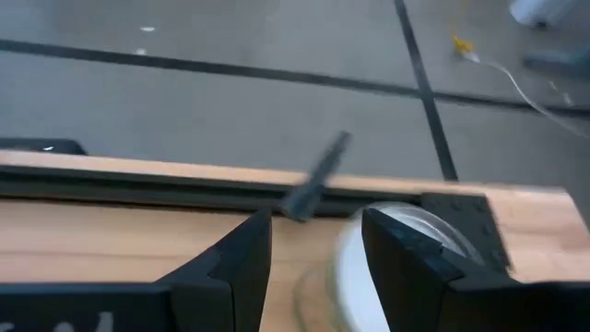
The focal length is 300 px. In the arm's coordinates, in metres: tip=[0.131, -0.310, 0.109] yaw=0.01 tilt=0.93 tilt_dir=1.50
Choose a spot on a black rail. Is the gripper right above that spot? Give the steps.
Black rail: at (138, 180)
Going straight down, the gripper lands at: (289, 284)
Error right in the picture ~ -0.113 m
Error up in the picture ~ 0.065 m
Picture right, in the arm's axes = (cos(yaw), sin(yaw)) = (cos(0.01), sin(0.01)) = (1.000, 0.010)
Picture up, in the arm's axes = (-sin(yaw), cos(yaw)) = (-0.010, 1.000)
Move = error right * picture right + error up * picture up = -0.113 * (1.000, 0.010) + 0.065 * (-0.010, 1.000) = (-0.114, 0.064) m
Target = tip + move = (0.131, -0.310) + (-0.114, 0.064) = (0.017, -0.246) m
Distance to move = sqrt((-0.114)**2 + 0.064**2) = 0.131 m
Lined up (within 0.02 m)? 0.131 >= 0.02, so no
